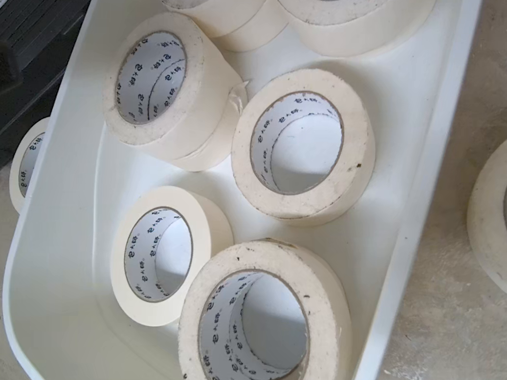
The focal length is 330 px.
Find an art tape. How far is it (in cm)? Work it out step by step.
Location: (151, 290)
Endpoints: (121, 308), (201, 196)
Size in the image = √((201 - 121)² + (308 - 196)²) = 138 px
Actual size ≈ 12.1 cm
Distance from the camera = focal length × actual size / size in the image = 330 × 12.1 / 138 = 28.9 cm
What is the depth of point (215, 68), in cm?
27.8
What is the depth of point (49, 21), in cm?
36.4
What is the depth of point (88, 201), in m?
0.338
